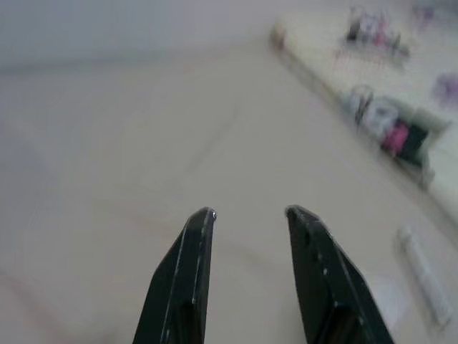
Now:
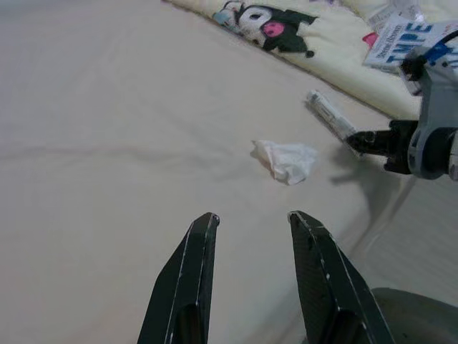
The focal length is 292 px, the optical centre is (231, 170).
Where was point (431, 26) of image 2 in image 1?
out of view
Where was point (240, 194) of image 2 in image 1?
hidden
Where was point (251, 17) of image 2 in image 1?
[378, 112]
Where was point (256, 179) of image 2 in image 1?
hidden
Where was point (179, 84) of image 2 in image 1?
[291, 175]
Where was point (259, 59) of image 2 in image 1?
[373, 159]
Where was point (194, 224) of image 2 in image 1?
on the gripper
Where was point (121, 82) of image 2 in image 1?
[241, 161]
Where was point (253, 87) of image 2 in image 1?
[359, 196]
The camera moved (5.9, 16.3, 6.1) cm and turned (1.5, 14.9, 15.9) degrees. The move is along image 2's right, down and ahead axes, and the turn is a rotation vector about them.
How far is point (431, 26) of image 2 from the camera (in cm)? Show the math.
Same point in image 1: out of view, so can't triangulate
Estimated depth ≈ 55.4 cm
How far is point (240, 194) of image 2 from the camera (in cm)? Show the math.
Same point in image 1: hidden, so can't triangulate
Estimated depth ≈ 34.6 cm
